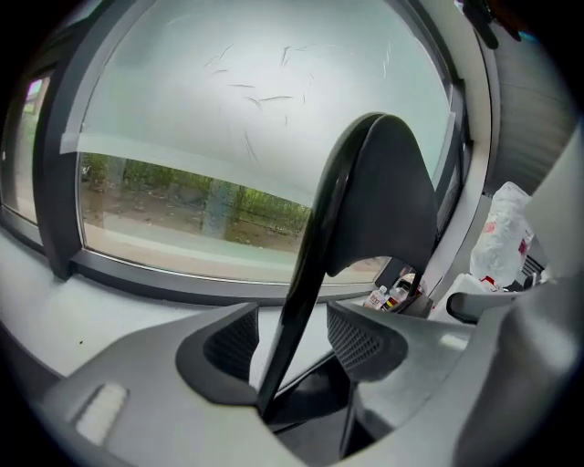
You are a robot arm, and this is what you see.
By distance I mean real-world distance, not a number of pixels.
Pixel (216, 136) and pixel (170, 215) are 24.2 cm apart.
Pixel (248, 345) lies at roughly 9.3 cm from the camera.
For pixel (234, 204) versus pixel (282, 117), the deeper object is pixel (234, 204).
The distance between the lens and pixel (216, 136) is 24.4 cm.
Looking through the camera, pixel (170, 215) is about 30.1 cm away.
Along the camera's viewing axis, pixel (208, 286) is 37.1 cm out.
